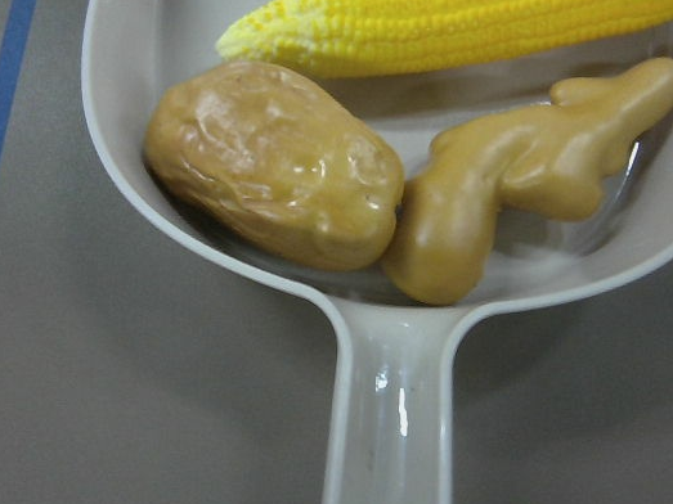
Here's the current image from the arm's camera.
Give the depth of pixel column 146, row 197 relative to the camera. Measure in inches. 7.2 inches
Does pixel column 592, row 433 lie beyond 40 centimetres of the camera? no
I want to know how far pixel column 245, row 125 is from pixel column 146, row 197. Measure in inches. 1.5 inches
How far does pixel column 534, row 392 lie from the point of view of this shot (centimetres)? 21.4 centimetres
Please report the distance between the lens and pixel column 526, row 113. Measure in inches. 8.3 inches
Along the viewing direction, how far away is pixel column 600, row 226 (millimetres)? 223 millimetres
